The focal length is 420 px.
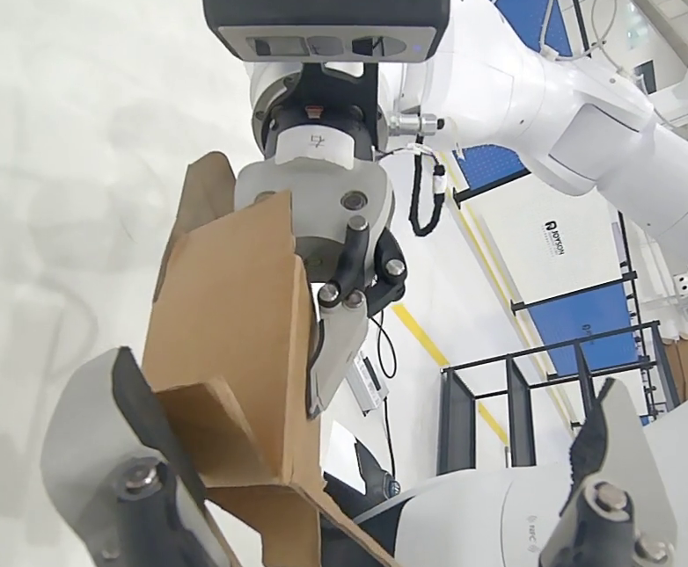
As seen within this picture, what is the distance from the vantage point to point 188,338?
15.8cm

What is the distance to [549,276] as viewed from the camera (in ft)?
12.31

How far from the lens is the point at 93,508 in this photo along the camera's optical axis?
0.258ft

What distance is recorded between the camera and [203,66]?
51.0cm

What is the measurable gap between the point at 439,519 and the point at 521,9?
2.95 metres

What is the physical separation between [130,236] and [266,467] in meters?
0.30

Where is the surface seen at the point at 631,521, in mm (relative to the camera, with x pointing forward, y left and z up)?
(65, -53, -43)

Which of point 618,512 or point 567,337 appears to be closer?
point 618,512

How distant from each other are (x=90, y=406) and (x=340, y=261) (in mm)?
110

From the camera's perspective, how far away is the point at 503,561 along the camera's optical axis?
405 mm

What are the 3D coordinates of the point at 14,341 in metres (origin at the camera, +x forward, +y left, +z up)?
(0.267, 0.203, -0.035)

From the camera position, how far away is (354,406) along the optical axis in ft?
5.12

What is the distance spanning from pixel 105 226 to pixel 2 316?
10.5cm

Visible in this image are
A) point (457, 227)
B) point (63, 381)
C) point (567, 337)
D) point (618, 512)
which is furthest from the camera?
point (567, 337)

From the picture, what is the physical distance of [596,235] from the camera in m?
3.42

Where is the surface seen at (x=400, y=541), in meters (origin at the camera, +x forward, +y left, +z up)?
(0.538, -0.077, -0.362)

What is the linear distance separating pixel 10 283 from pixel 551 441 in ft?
13.38

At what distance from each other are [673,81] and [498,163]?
3.38 meters

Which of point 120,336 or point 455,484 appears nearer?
point 120,336

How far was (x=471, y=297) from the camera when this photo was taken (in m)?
3.09

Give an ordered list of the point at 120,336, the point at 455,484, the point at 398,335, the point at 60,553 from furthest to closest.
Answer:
1. the point at 398,335
2. the point at 455,484
3. the point at 120,336
4. the point at 60,553

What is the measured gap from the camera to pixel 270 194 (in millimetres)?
200

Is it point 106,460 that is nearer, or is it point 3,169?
point 106,460
